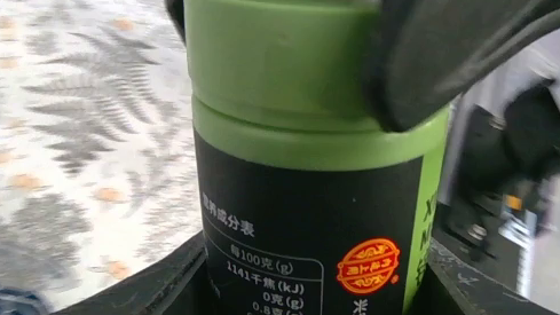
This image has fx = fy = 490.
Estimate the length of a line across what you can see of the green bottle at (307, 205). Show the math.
Physical span ≈ 4.6 cm
Edges: (203, 215), (435, 195)
Apparent span = √((435 - 203)² + (215 - 195)²) = 233 px
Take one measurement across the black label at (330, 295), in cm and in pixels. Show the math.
Physical span ≈ 4.0 cm
Edges: (214, 287), (403, 300)
Apparent span = √((403 - 214)² + (300 - 287)²) = 189 px
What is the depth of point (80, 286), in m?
0.35
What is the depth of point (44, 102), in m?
0.40
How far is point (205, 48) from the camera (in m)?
0.08
